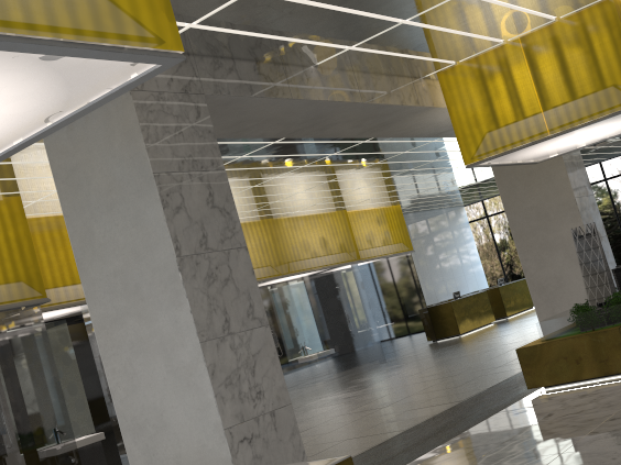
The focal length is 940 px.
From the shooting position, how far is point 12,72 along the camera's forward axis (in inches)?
212

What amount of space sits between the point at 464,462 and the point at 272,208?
57.3 ft

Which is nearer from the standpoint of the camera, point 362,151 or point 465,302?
point 362,151

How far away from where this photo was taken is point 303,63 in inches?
547

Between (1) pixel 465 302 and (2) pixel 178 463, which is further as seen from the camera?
(1) pixel 465 302

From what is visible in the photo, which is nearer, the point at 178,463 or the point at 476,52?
the point at 178,463

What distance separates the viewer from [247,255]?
38.1ft

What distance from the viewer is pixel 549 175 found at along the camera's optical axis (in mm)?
22382

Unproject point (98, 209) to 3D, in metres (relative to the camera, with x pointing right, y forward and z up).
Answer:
(-2.55, 11.11, 0.28)

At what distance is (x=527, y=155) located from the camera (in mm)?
18133

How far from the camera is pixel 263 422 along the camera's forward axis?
35.9 ft

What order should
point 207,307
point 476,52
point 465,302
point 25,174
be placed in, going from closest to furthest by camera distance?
point 207,307 → point 25,174 → point 476,52 → point 465,302

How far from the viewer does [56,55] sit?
529cm

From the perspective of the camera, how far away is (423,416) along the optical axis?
58.7 feet

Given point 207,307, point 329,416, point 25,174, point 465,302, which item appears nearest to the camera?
point 207,307

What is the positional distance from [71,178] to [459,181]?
90.7ft

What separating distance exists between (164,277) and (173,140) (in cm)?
167

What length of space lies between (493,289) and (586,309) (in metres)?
27.3

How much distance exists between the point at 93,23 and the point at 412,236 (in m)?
40.2

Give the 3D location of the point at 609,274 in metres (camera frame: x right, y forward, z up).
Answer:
(5.55, 18.68, -0.81)

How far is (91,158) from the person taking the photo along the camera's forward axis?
11.1 meters

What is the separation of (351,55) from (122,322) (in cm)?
568

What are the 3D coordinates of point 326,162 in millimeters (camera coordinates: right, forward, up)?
(349, 23404, 1716)
